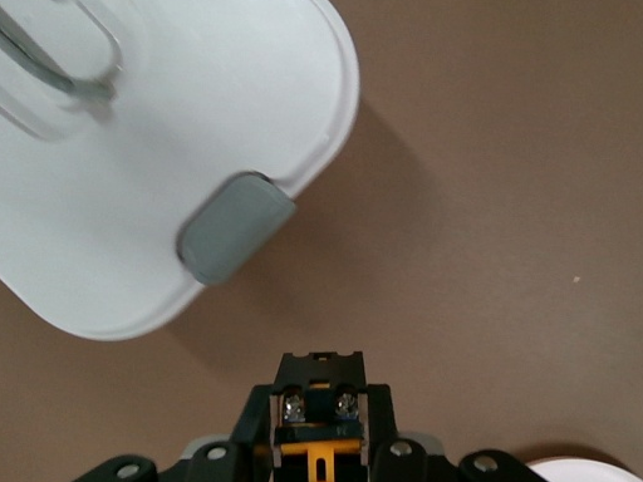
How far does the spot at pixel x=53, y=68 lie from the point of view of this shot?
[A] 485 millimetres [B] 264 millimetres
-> [B] 264 millimetres
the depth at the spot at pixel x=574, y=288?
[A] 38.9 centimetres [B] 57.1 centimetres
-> [A] 38.9 centimetres
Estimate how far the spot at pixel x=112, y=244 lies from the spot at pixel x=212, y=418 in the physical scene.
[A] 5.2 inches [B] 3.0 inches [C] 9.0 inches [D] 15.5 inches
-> [C] 9.0 inches
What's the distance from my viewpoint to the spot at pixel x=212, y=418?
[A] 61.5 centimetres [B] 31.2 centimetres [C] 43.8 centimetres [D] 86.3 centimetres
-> [C] 43.8 centimetres
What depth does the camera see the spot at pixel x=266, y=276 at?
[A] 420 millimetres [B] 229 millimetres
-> [A] 420 millimetres
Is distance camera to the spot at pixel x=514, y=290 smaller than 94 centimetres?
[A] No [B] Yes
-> [B] Yes
